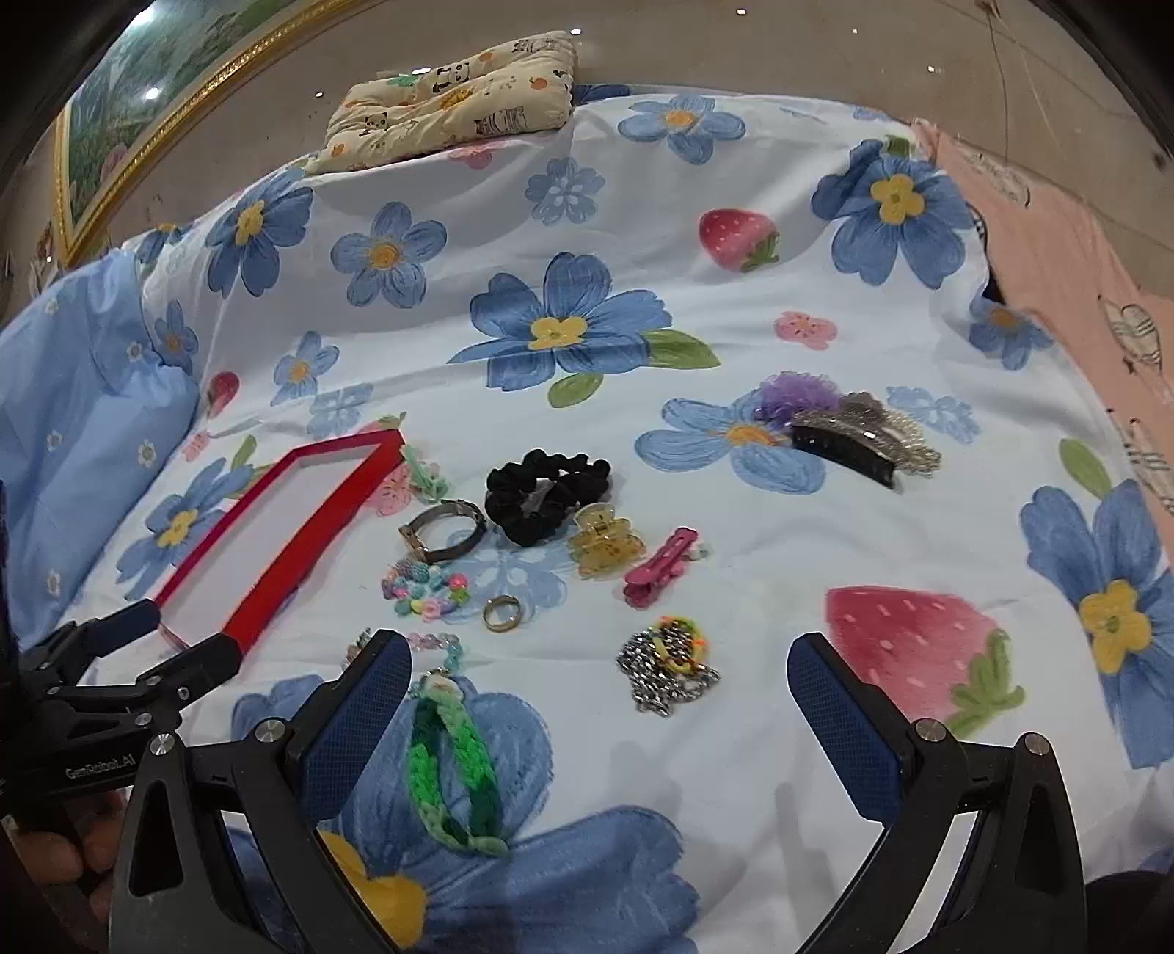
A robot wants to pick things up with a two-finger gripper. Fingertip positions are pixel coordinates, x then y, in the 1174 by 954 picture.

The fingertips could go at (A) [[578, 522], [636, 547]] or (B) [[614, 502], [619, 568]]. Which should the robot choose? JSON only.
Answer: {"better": "B", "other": "slips"}

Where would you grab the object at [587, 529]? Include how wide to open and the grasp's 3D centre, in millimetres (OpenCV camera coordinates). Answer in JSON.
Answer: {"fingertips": [[558, 559], [639, 506]], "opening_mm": 64, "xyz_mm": [3, 17, 272]}

